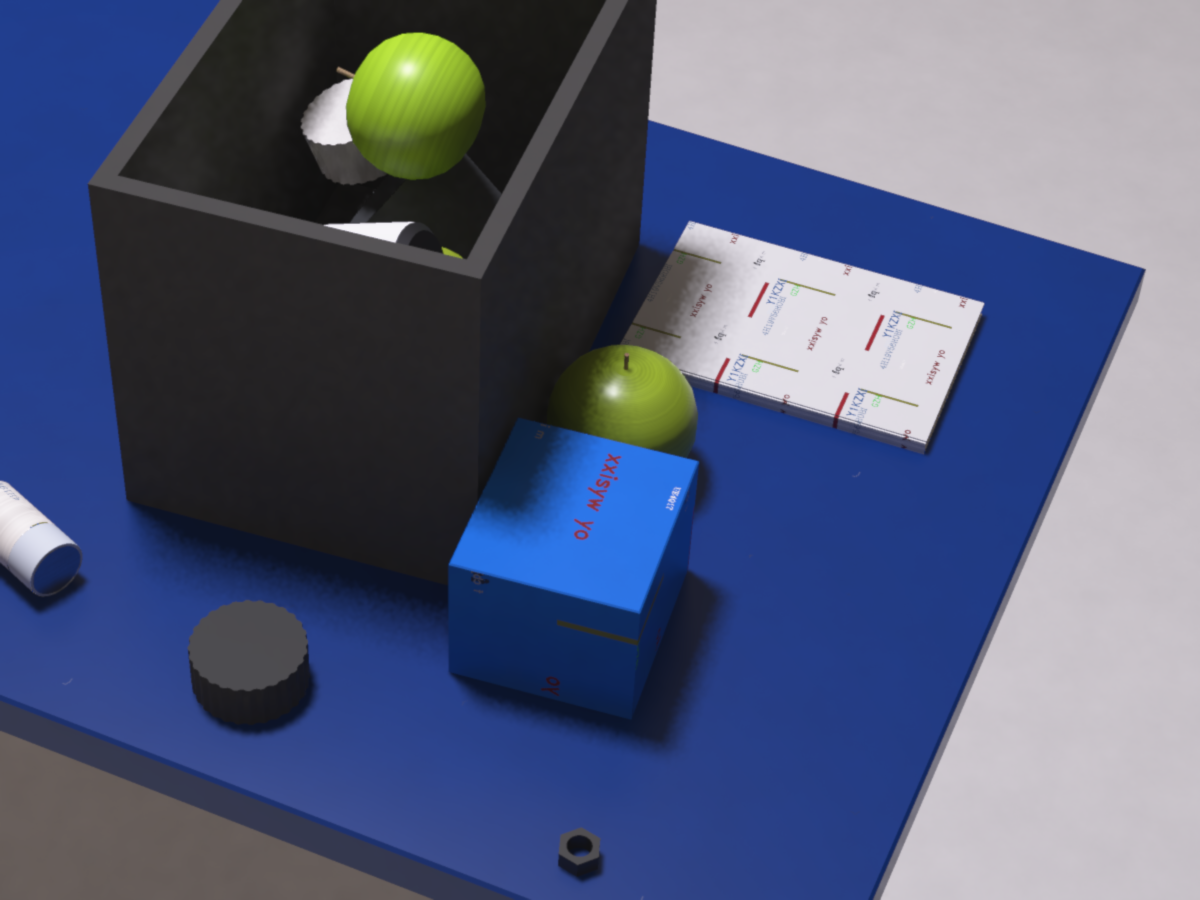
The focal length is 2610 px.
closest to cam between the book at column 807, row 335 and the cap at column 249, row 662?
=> The cap is nearer.
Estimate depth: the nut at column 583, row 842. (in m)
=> Roughly 1.26 meters.
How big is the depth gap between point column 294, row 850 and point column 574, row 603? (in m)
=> 1.07 meters farther.
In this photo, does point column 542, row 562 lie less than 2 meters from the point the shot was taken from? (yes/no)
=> yes
